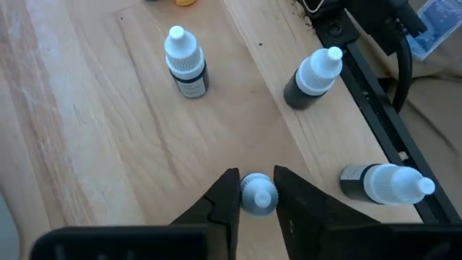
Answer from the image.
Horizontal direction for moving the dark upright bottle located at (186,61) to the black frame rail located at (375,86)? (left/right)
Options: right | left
right

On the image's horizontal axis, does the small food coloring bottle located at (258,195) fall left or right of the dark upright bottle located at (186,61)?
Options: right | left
right

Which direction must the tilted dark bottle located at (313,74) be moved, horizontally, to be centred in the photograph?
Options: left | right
left

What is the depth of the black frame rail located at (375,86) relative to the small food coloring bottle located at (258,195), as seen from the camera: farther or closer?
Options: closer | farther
farther

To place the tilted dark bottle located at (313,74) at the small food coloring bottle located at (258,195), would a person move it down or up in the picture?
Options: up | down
down

